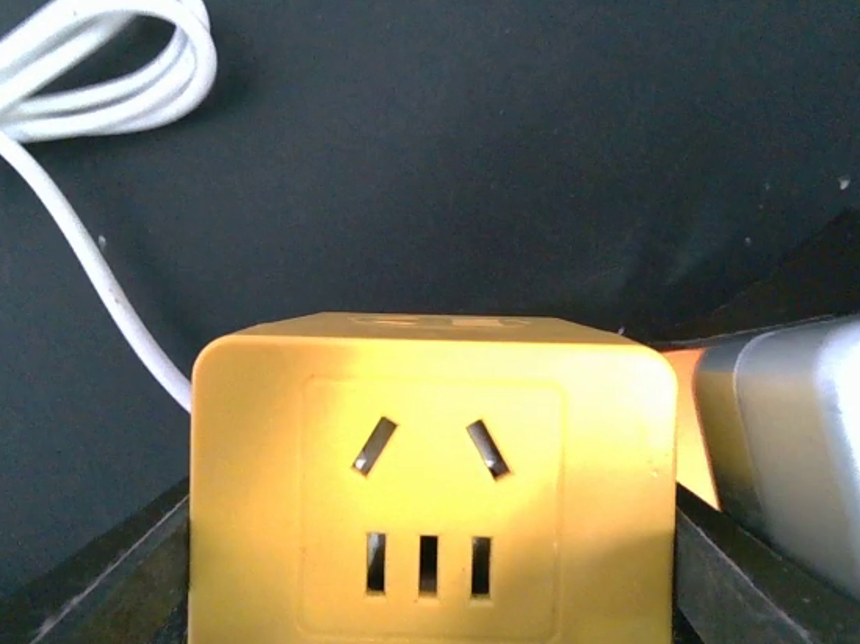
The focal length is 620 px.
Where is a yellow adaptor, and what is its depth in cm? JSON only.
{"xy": [422, 488], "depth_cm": 7.1}
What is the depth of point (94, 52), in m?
0.23
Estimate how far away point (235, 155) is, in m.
0.22
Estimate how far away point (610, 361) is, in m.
0.07
